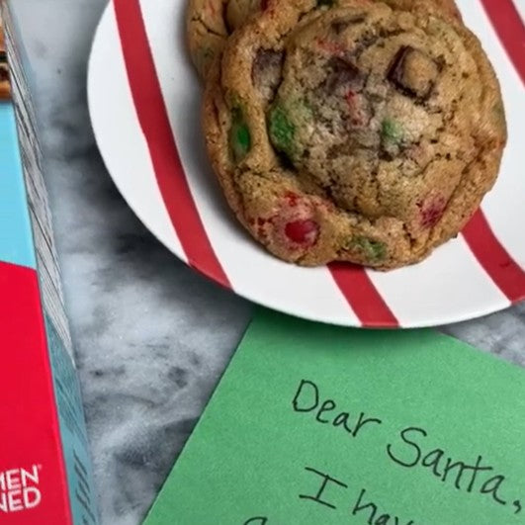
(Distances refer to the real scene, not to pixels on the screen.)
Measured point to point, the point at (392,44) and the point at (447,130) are 0.028 m apart.
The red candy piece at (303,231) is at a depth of 0.436 m.
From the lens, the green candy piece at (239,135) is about 0.435 m away.
